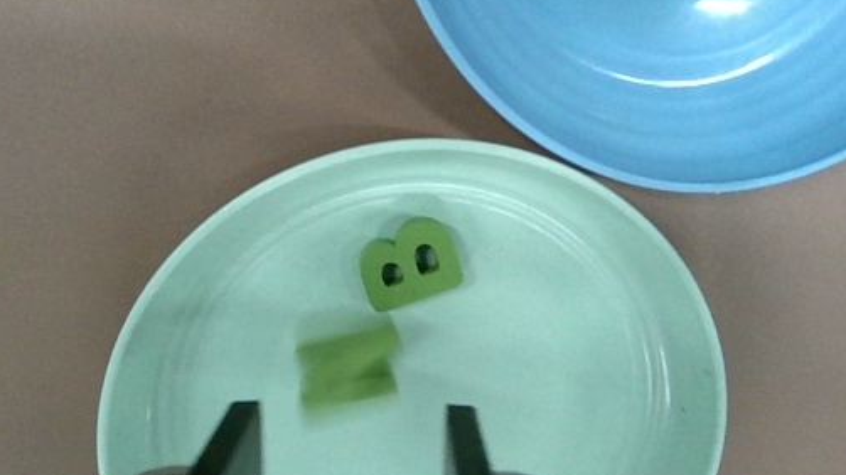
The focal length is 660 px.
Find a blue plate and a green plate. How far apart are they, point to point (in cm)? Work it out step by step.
Blue plate: pixel (688, 5), depth ≈ 20.0 cm
Green plate: pixel (577, 334), depth ≈ 22.0 cm
Offset in the image plane ≈ 10.9 cm
Depth offset = 22.0 - 20.0 = 2.0 cm
Straight-line distance = √(offset in the image plane² + depth offset²) = √(10.9² + 2.0²) = 11.1 cm
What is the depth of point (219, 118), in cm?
19.8
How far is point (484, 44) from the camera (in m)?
0.187
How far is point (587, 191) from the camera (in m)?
0.190
